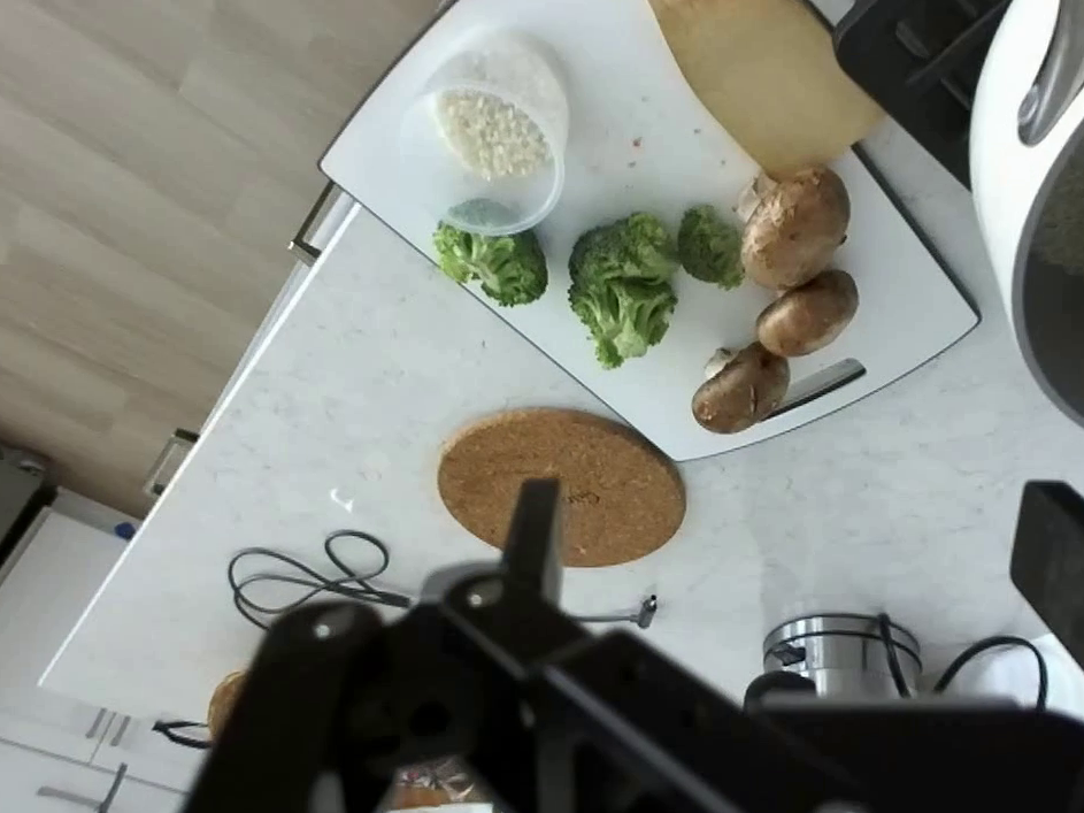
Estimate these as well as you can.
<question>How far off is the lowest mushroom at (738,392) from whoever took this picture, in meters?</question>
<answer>It's 0.452m away.</answer>
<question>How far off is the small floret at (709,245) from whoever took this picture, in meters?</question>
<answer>It's 0.407m away.</answer>
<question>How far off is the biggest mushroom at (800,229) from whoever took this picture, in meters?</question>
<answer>It's 0.368m away.</answer>
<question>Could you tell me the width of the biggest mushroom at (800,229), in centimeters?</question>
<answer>4.8cm wide.</answer>
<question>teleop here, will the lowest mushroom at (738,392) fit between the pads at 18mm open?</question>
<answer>No</answer>
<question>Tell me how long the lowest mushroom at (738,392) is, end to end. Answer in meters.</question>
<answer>Looks like 0.058m.</answer>
